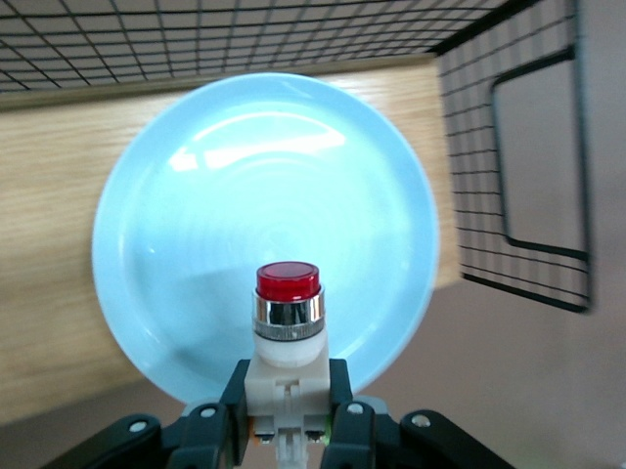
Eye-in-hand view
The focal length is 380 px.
what depth is the spot at (x=75, y=390) at
In mm, please. Just the number.
200
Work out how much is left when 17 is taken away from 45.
Taking 17 away from 45 leaves 28.
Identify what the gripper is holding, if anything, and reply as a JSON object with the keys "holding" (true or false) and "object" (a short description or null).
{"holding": true, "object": "push button with a red cap, a metal ring and a white body"}
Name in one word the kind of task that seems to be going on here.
Pick-and-place
At what distance from the camera does the plate at (x=196, y=225) appear? In mm, please. Just the number.
207
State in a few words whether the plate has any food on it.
No food on it
